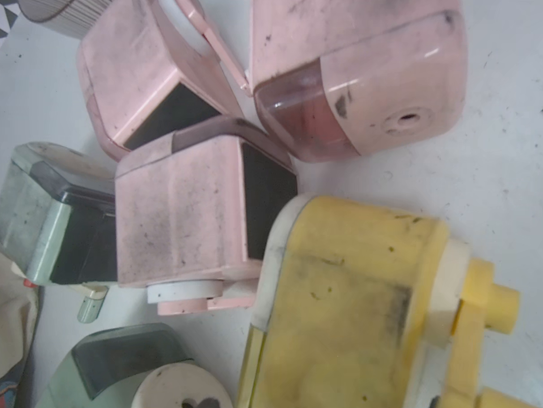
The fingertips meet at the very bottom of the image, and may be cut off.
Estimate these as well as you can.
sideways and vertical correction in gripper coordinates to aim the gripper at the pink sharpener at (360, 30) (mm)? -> Right by 21 mm, then up by 99 mm.
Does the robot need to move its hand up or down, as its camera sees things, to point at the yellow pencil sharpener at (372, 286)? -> Up.
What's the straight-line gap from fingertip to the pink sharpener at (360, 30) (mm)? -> 114 mm.
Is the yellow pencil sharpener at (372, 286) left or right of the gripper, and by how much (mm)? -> Right by 23 mm.
